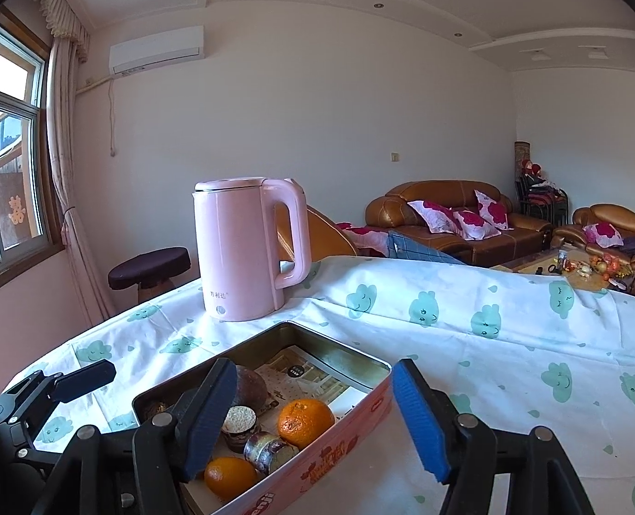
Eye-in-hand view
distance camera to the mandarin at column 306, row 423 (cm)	18.3
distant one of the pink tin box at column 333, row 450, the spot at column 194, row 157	spot at column 194, row 157
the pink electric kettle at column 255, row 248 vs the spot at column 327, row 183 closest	pink electric kettle at column 255, row 248
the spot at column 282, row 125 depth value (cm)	219.3
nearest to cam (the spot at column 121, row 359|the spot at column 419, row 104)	spot at column 121, row 359
